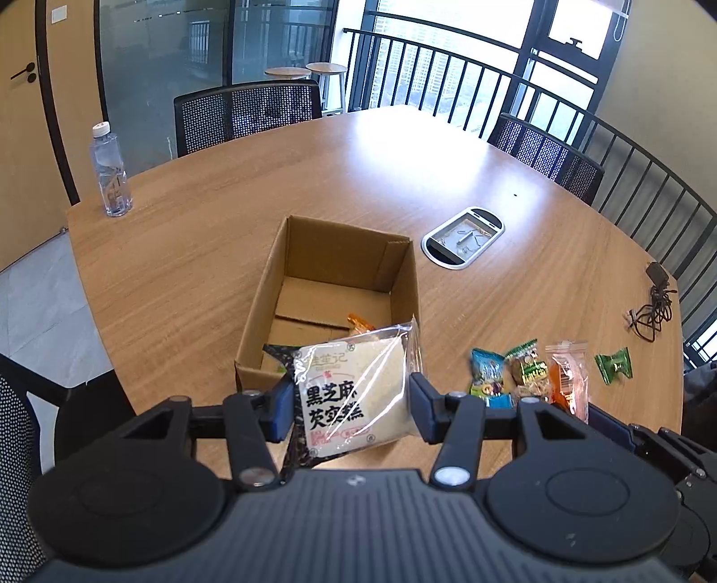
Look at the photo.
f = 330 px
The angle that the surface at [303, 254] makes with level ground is 87 degrees.
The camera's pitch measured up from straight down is 43 degrees.
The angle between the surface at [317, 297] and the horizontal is 3 degrees.
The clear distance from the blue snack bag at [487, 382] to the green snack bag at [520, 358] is 1cm.
